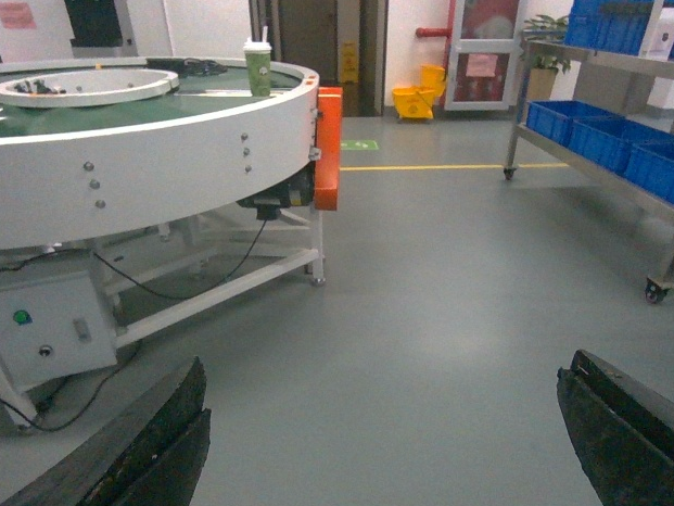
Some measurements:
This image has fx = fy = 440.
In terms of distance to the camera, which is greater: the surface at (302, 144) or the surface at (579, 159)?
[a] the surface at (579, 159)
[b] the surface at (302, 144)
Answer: [a]
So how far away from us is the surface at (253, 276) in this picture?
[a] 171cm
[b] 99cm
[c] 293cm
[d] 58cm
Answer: [a]
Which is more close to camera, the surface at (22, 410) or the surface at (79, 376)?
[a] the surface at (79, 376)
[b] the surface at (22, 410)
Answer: [b]
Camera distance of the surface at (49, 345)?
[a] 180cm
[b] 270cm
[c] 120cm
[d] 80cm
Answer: [c]
